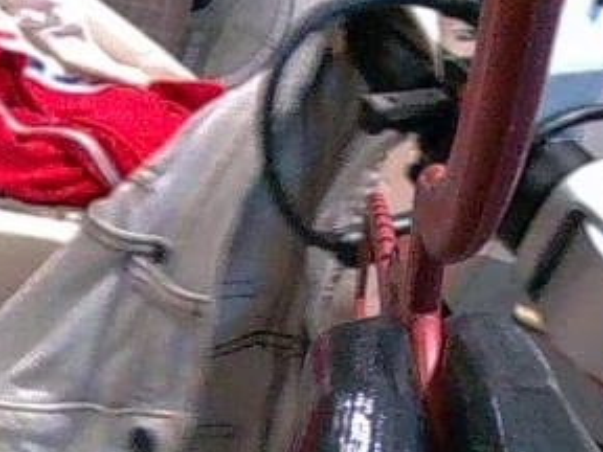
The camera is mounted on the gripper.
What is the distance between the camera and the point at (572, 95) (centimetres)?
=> 29.2 centimeters
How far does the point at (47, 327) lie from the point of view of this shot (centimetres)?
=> 41.9 centimeters
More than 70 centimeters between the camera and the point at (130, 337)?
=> nope
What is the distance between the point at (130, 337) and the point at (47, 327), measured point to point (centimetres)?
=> 5.1 centimeters
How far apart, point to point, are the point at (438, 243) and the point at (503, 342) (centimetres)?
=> 1.2 centimeters
